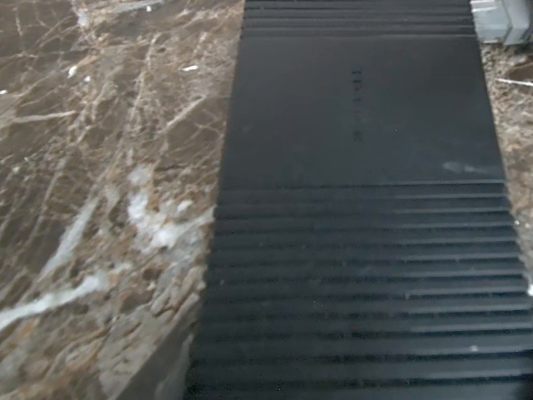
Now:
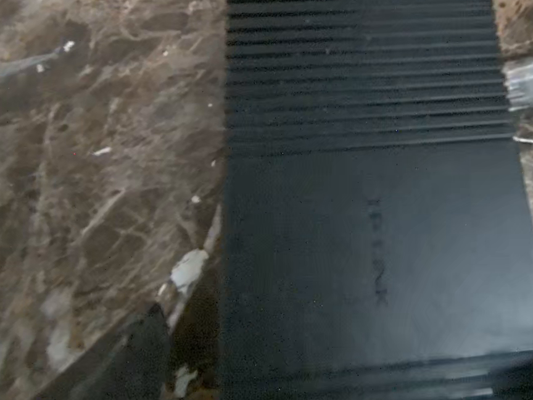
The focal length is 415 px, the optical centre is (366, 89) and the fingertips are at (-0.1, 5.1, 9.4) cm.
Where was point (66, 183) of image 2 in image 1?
[159, 88]
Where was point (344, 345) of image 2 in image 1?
[324, 168]
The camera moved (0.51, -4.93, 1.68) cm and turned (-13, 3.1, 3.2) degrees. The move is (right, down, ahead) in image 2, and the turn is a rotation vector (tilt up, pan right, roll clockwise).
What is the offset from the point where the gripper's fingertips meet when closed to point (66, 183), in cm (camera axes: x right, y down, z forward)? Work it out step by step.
In image 1: (159, 88)
Lens distortion: small
Corrected for the turn = (159, 88) rotated by (13, -3.1, -3.2) degrees = (122, 4)
Parallax in y = 4 - 183 = -179 px
Pixels from centre = 4 - 89 = -85 px
Depth = (focal length * move down - pixels from centre * move ahead) / parallax = (415 * (-4.93) - (-85) * 1.68) / (-179) = (-2045.95 - (-142.8)) / (-179) = -1903.15 / (-179) = 10.6 cm
Right of the camera = (x - centre x) * depth / focal length = (66 - 366) * 10.6 / 415 = -7.7 cm
Down from the camera = (y - centre y) * depth / focal length = (183 - 89) * 10.6 / 415 = 2.4 cm
Offset = (right, down, depth) - fingertips = (-7.7, 2.4, 10.6) - (-0.1, 5.1, 9.4) = (-7.6, -2.7, 1.2) cm
Would closing now pinch that exact spot? no
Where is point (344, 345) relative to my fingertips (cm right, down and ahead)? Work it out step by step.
In image 1: (324, 168)
Lens distortion: small
Corrected for the turn = (324, 168) rotated by (13, -3.1, -3.2) degrees = (304, 76)
Parallax in y = 76 - 345 = -269 px
Pixels from centre = 76 - 89 = -13 px
Depth = (focal length * move down - pixels from centre * move ahead) / parallax = (415 * (-4.93) - (-13) * 1.68) / (-269) = (-2045.95 - (-21.84)) / (-269) = -2024.11 / (-269) = 7.5 cm
Right of the camera ~ -0.4 cm
Down from the camera ~ 4.4 cm
Offset = (right, down, depth) - fingertips = (-0.4, 4.4, 7.5) - (-0.1, 5.1, 9.4) = (-0.3, -0.7, -1.9) cm
Would closing now pinch that exact spot? maybe
